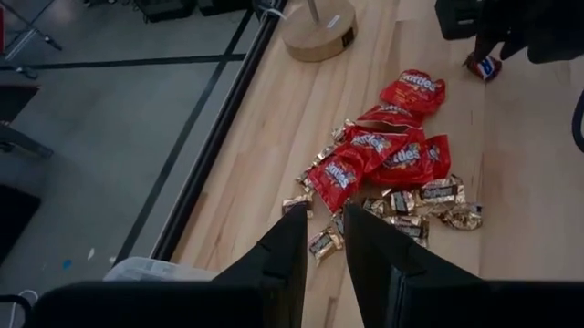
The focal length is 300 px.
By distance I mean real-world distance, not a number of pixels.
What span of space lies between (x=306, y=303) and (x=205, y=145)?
296mm

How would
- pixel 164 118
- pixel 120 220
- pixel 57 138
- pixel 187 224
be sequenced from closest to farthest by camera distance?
pixel 187 224 → pixel 120 220 → pixel 164 118 → pixel 57 138

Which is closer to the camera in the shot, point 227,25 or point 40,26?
point 227,25

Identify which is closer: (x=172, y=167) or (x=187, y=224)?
(x=187, y=224)

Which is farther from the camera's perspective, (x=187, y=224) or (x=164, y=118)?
(x=164, y=118)

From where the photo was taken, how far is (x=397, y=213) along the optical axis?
1.138 ft

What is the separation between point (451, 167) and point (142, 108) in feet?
7.324

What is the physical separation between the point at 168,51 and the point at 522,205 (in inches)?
104.37

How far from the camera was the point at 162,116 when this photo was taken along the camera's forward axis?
201.9 centimetres

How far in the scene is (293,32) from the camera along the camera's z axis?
0.549 metres

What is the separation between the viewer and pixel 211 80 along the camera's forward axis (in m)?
2.042

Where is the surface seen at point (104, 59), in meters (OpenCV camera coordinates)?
(-1.755, -0.991, 2.709)

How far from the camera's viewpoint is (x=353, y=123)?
0.417 meters

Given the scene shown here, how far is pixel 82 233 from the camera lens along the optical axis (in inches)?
67.54

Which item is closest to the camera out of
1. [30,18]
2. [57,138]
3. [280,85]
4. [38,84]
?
[280,85]

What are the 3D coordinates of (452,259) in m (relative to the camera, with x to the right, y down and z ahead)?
(0.171, 0.100, 0.316)

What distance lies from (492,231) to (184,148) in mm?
1726

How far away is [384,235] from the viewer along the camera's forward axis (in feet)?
0.253

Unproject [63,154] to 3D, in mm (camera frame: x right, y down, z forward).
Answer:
(-1714, -90, 2173)

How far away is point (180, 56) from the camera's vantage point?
231.8cm

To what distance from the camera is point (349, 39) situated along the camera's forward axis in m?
0.522

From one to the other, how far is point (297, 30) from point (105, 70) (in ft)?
8.907

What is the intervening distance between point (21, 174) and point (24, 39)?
2.041 meters
